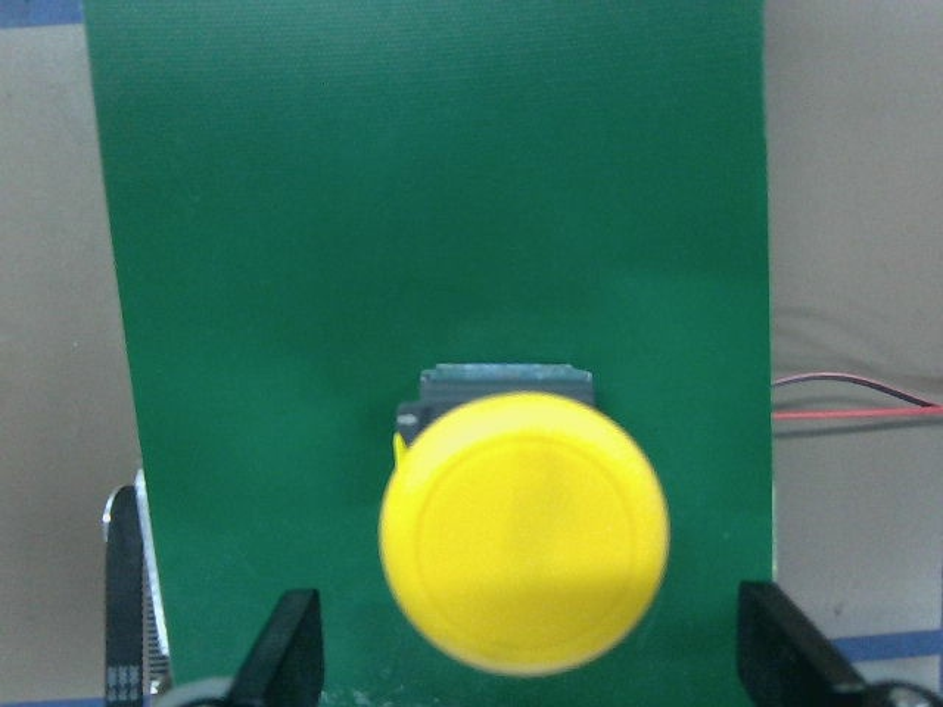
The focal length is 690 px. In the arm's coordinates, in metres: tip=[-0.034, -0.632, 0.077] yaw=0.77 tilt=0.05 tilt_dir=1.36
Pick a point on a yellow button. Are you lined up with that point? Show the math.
Yellow button: pixel (523, 532)
Where the gripper would land: (525, 600)
Gap right in the picture ≈ -0.003 m
Gap up in the picture ≈ 0.024 m
Picture right, in the arm's axes = (cos(yaw), sin(yaw)) = (cos(0.77), sin(0.77)) = (0.718, 0.696)
Picture up, in the arm's axes = (-sin(yaw), cos(yaw)) = (-0.696, 0.718)
Move = gap right × picture right + gap up × picture up = -0.003 × (0.718, 0.696) + 0.024 × (-0.696, 0.718) = (-0.019, 0.015) m
Target = tip + move = (-0.034, -0.632) + (-0.019, 0.015) = (-0.053, -0.617) m
Distance to move = √((-0.019)² + 0.015²) = 0.024 m
Lined up (within 0.02 m)? 0.024 ≥ 0.02, so no
